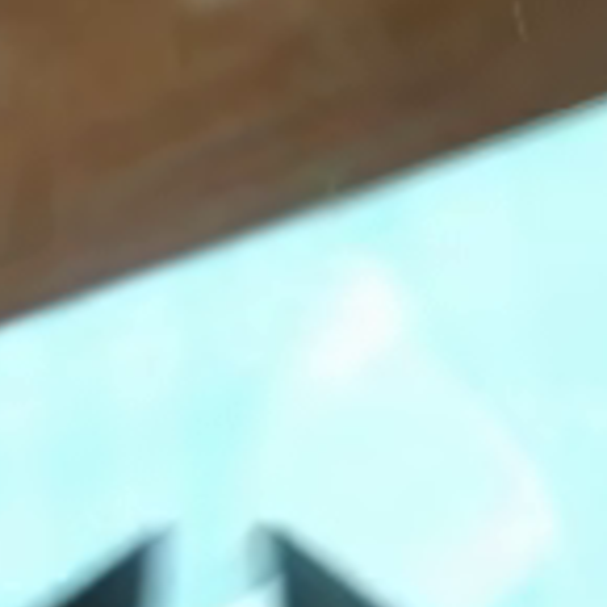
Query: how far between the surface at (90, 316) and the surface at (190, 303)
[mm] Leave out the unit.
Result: 60
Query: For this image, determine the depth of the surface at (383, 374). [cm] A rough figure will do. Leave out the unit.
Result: 37
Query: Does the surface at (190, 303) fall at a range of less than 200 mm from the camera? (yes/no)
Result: no
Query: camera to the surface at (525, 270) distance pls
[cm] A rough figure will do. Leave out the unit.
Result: 36
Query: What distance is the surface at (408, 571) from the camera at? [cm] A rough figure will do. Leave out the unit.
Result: 34
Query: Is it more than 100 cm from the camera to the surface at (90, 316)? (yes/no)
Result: no
